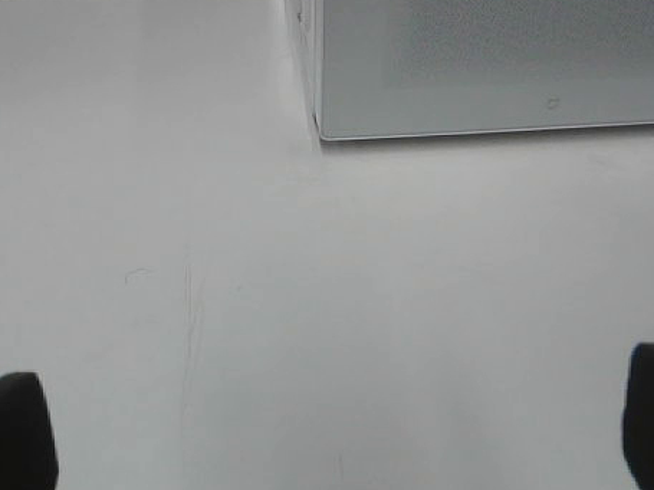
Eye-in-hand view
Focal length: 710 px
Operator: What's the distance from my viewpoint to the surface at (331,49)? (Unit: metres) Reply in plain English.
Robot: It's roughly 0.474 meters from the lens.
Operator: What's the distance from my viewpoint to the surface at (32,466)? (Unit: metres) Reply in plain English.
Robot: It's roughly 0.114 meters from the lens.
Operator: What's the distance from my viewpoint to the surface at (291,483)? (Unit: metres) Reply in plain English.
Robot: It's roughly 0.379 meters from the lens.
Operator: What's the distance from my viewpoint to the surface at (421,29)? (Unit: metres) Reply in plain English.
Robot: It's roughly 0.471 meters from the lens.
Operator: What's the distance from my viewpoint to the surface at (495,200)? (Unit: metres) Reply in plain English.
Robot: It's roughly 0.520 meters from the lens.
Operator: What's the distance from my viewpoint to the surface at (177,101)? (Unit: metres) Reply in plain English.
Robot: It's roughly 0.590 meters from the lens.
Operator: How far does the camera sit from the surface at (643,45)? (Unit: metres) Reply in plain English.
Robot: About 0.504 meters from the camera.
